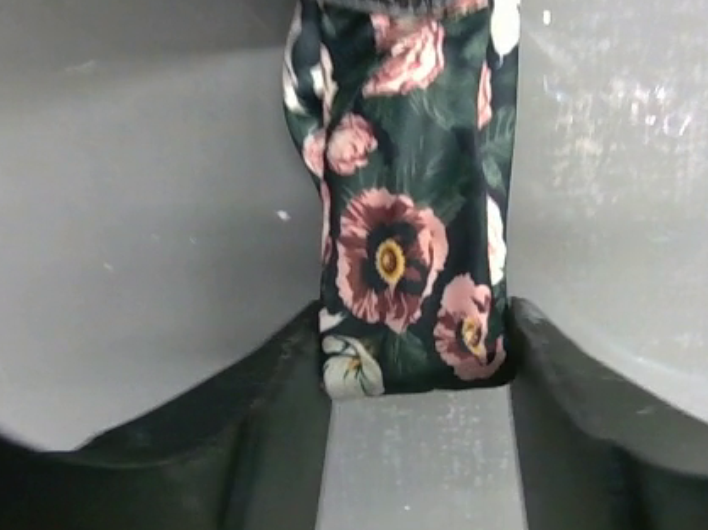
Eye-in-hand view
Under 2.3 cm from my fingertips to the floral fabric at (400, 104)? No
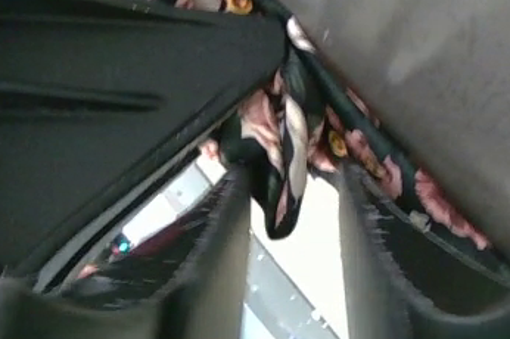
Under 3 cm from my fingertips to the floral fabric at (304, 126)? Yes
